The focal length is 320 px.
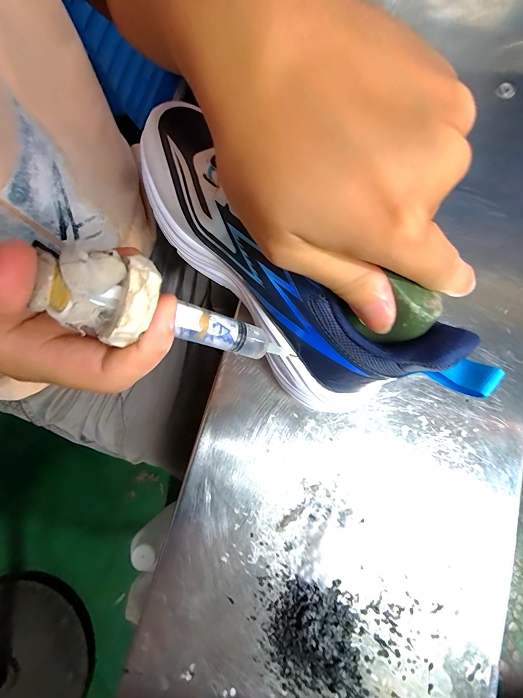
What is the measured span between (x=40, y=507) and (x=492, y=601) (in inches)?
49.66

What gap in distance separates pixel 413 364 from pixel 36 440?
1447 mm

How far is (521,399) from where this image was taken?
23.8 centimetres

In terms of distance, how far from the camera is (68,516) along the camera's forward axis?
3.417 feet

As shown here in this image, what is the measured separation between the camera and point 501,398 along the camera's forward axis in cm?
23.7

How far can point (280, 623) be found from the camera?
21.4 centimetres

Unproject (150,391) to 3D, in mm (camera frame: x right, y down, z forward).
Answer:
(-144, 55, 410)

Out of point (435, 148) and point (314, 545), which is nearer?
point (435, 148)

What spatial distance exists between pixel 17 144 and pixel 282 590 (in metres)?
0.321

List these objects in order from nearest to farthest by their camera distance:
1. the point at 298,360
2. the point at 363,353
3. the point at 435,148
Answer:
1. the point at 435,148
2. the point at 363,353
3. the point at 298,360

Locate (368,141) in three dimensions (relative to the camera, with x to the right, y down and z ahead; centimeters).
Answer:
(3.2, -6.2, 9.4)

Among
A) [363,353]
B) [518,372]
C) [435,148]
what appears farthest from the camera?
[518,372]

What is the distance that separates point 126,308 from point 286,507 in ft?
0.614

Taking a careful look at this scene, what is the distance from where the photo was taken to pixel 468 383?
0.137 meters

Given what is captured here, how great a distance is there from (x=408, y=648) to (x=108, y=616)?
1001 millimetres

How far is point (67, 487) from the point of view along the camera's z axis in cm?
111.1

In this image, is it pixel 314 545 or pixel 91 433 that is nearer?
pixel 314 545

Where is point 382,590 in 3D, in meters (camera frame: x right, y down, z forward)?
(0.083, 0.166, 0.217)

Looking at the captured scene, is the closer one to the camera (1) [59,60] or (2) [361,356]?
(2) [361,356]

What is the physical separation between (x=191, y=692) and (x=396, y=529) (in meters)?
0.174

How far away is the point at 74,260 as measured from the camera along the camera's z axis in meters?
0.108

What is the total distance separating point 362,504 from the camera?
22.7 cm

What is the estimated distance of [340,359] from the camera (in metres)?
0.165
